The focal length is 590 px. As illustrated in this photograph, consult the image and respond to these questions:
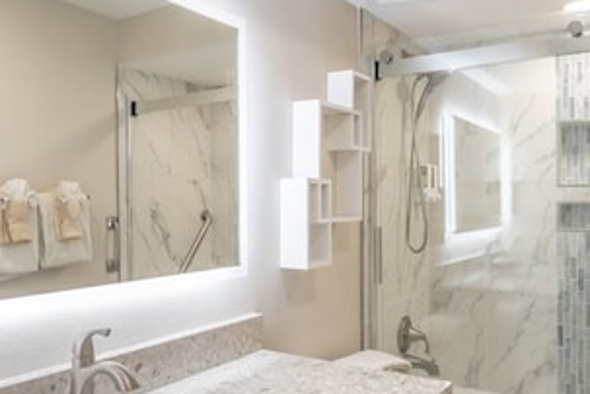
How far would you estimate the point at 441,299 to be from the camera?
2.60m

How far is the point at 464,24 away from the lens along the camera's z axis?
2.83 metres

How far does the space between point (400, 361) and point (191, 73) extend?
1383mm

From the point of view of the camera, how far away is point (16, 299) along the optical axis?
1.18 meters

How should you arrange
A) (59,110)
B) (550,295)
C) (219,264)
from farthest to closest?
(550,295) → (219,264) → (59,110)

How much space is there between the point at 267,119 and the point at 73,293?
0.87 meters

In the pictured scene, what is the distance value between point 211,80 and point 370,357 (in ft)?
4.06

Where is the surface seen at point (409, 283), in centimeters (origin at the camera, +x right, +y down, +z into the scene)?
(49, 38, 259)

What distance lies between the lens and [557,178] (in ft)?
8.04

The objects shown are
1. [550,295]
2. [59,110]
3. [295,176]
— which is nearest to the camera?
[59,110]

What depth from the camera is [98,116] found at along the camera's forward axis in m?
1.37

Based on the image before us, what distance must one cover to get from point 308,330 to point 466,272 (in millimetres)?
801

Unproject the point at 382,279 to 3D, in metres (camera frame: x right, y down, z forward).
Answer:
(0.37, 0.36, 2.55)

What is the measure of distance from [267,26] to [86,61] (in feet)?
2.42

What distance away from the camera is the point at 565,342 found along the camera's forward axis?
244 centimetres

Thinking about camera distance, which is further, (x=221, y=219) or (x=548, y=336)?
(x=548, y=336)

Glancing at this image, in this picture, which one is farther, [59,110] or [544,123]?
[544,123]

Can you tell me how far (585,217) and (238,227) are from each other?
1.56m

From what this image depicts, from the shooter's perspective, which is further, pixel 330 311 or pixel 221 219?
pixel 330 311

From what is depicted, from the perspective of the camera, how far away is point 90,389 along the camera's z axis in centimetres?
115

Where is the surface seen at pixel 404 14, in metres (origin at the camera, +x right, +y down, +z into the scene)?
(0.48, -0.81, 2.63)

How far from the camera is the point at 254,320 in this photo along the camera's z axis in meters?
1.78

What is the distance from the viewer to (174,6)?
61.4 inches
